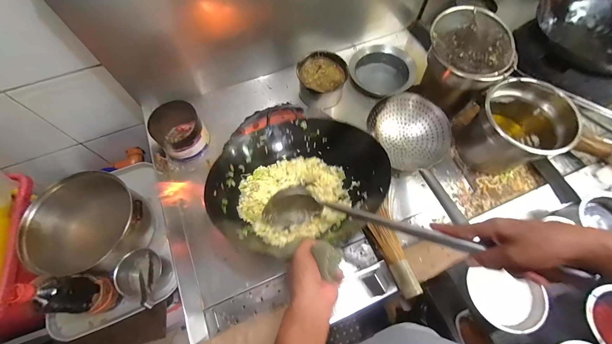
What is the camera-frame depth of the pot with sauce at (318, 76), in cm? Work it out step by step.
Edge pixels: (323, 50), (323, 110)
Physical span across the view: about 21.9 cm
Span in the image = 110 - 50 = 60 px
Focal length: about 260 px
Depth = focal length * physical span / span in the image = 260 * 21.9 / 60 = 94.9 cm
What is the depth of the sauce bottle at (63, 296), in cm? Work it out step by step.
Edge pixels: (9, 295), (121, 296)
Physical span across the view: about 26.5 cm
Span in the image = sqrt((121 - 9)^2 + (296 - 295)^2) = 112 px
Depth = focal length * physical span / span in the image = 260 * 26.5 / 112 = 61.5 cm
